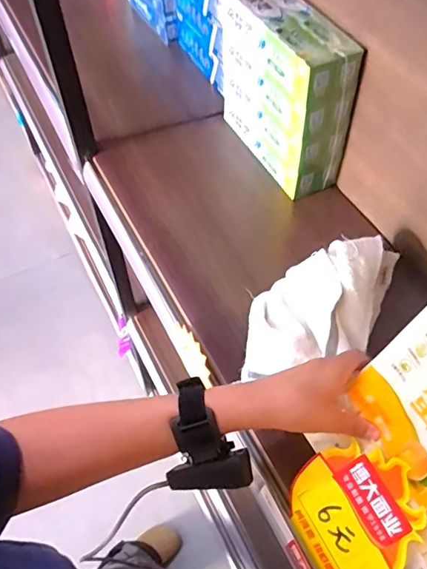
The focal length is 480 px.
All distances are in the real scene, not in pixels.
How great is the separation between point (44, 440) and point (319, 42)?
0.517 metres

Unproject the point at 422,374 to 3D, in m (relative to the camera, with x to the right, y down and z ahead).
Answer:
(0.171, 0.074, 0.372)

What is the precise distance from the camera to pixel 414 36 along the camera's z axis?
503mm

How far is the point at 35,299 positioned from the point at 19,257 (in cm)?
16.2

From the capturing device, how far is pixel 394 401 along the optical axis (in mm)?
398

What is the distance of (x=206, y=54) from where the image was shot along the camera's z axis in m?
0.853

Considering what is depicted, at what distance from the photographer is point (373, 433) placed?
411 mm

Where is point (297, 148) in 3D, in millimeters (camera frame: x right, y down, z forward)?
(114, -180, 650)

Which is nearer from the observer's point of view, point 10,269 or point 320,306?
point 320,306

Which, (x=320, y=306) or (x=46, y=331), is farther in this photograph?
(x=46, y=331)

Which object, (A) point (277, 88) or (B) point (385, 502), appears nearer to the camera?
(B) point (385, 502)

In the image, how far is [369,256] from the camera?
1.811ft

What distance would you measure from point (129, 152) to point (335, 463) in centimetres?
55.6

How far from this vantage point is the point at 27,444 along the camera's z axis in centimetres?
36.3

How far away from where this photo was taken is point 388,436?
0.406 meters

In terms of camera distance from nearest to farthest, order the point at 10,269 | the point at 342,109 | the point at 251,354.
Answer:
the point at 251,354, the point at 342,109, the point at 10,269

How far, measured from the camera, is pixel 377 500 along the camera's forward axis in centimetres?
39.4

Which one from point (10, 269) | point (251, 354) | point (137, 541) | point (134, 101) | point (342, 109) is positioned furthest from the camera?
point (10, 269)

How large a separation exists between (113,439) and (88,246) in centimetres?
136.5

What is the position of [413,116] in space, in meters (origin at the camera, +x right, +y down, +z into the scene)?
(0.230, -0.192, 0.550)

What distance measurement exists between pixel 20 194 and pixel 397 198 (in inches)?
67.00

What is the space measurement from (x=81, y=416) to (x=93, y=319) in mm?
1537

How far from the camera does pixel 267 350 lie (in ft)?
1.702
